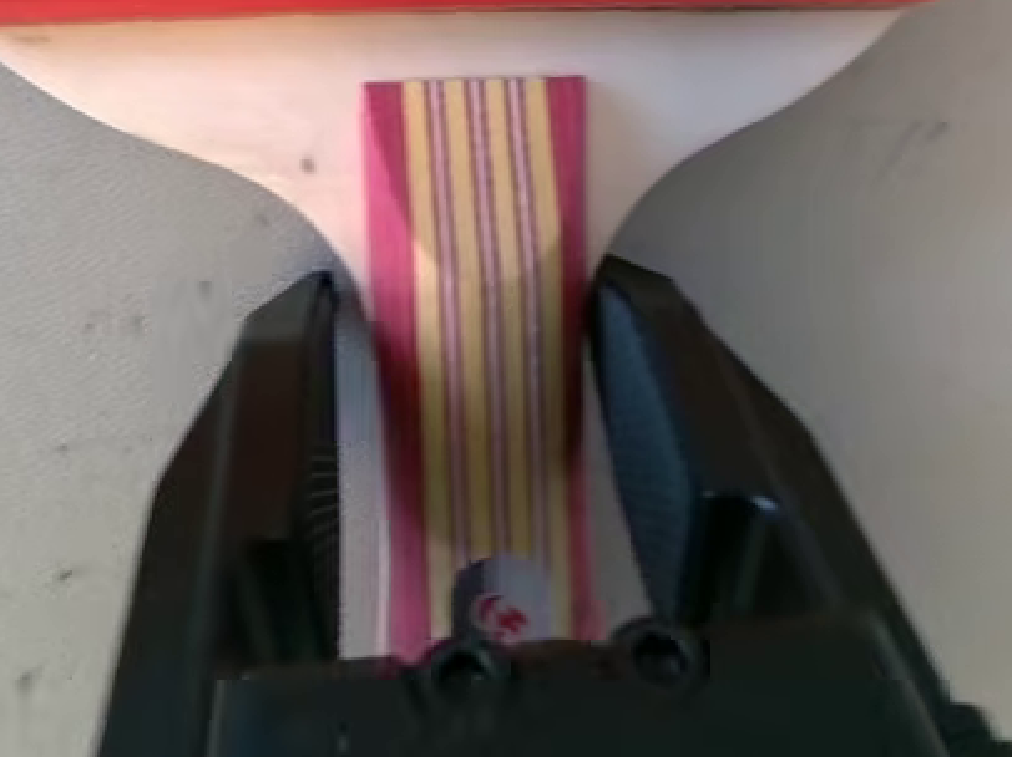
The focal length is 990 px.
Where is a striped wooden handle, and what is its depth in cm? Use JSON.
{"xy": [472, 292], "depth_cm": 11.2}
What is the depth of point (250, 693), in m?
0.064
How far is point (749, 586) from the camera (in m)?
0.088
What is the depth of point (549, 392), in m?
0.116
